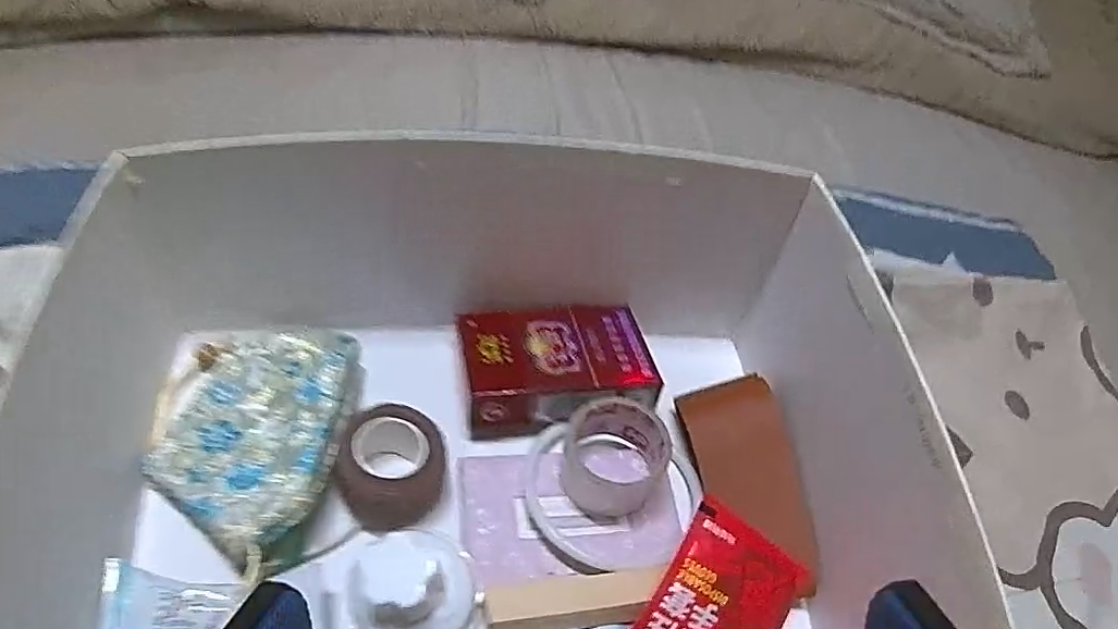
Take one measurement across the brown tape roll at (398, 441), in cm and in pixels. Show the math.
Actual size ≈ 4.5 cm
Edges: (338, 482), (445, 451)
Apparent size = √((445 − 338)² + (482 − 451)²) = 111 px
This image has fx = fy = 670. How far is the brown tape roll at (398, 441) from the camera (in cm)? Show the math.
Distance = focal length × actual size ÷ apparent size = 670 × 4.5 ÷ 111 = 27.2 cm
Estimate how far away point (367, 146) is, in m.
0.24
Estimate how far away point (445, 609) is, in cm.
23.4
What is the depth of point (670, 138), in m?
0.50
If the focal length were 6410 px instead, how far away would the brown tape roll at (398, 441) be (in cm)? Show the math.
Distance = focal length × actual size ÷ apparent size = 6410 × 4.5 ÷ 111 = 259.9 cm
